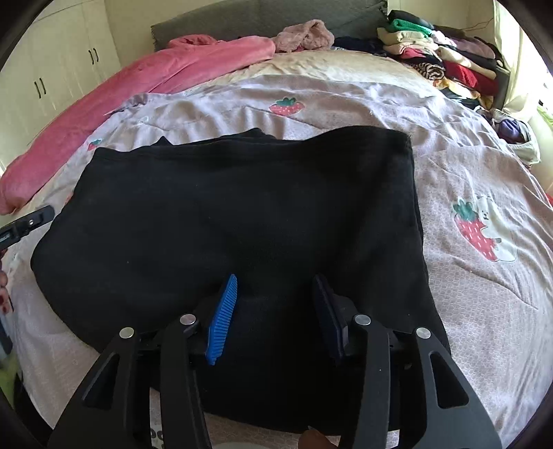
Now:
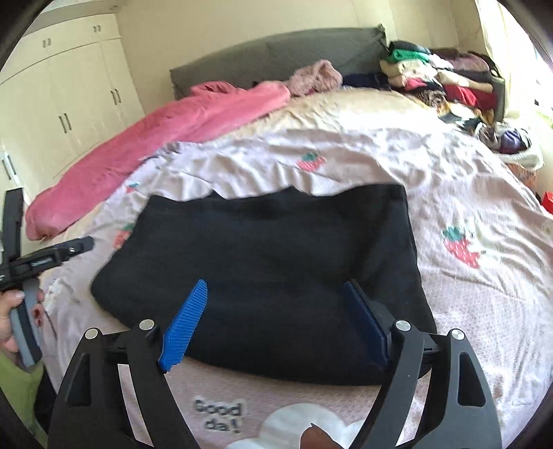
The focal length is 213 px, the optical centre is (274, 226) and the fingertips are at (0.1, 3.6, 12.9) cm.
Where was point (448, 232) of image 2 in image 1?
[459, 207]
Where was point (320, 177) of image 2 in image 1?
[296, 123]
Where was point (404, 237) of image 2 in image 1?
[409, 204]
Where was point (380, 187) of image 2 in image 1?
[377, 132]
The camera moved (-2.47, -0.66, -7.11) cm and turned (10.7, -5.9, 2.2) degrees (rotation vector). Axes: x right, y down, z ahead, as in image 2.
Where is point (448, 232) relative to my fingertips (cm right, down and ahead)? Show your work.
Match in image 1: (459, 207)
Lens distortion: significant, but it mostly cancels in the depth
Corrected for the turn = (459, 207) rotated by (-10.7, 5.9, -2.2) degrees = (501, 239)
Parallax in x = 501 - 448 = 53 px
Pixels from centre = 501 - 274 = 227 px
Depth = (focal length * move right - pixels from centre * move ahead) / parallax = (213 * (-2.47) - 227 * (-7.11)) / 53 = (-526.11 - (-1613.97)) / 53 = 1087.86 / 53 = 20.5 cm
Right of the camera: about 22.2 cm
Down from the camera: about 0.7 cm
Offset = (right, down, depth) - fingertips = (22.2, 0.7, 20.5) - (0.1, 3.6, 12.9) = (22.1, -2.9, 7.6) cm
Would closing now pinch that exact spot? no
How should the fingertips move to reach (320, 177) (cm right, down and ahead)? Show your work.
Match in image 1: (296, 123)
Lens distortion: too large to triangulate
Depth by eye: about 34.0 cm
Right of the camera: about 7.5 cm
Down from the camera: about -8.2 cm
Offset = (right, down, depth) - fingertips = (7.5, -8.2, 34.0) - (0.1, 3.6, 12.9) = (7.4, -11.8, 21.1) cm
Would closing now pinch that exact spot? no
